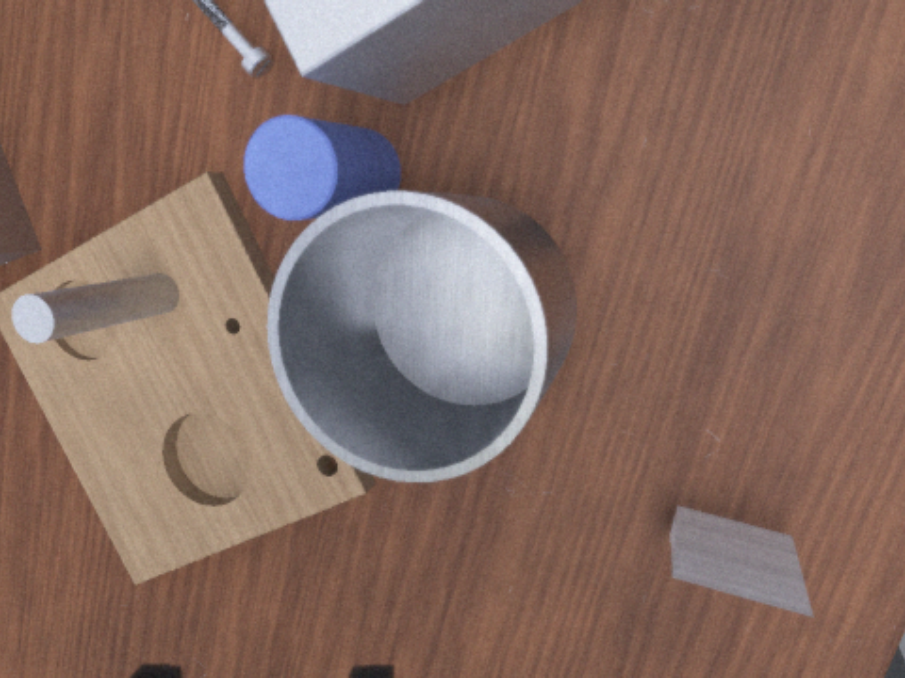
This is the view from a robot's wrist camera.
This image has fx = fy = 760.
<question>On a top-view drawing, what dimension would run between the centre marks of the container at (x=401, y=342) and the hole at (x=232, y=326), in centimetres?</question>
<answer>9.6</answer>
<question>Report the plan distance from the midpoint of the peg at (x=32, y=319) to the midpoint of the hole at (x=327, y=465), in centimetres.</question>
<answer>9.8</answer>
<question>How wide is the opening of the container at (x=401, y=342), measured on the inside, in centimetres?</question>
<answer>8.1</answer>
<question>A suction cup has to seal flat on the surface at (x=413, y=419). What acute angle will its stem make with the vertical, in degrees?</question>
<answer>88</answer>
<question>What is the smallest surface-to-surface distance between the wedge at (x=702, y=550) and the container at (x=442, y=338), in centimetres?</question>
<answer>6.6</answer>
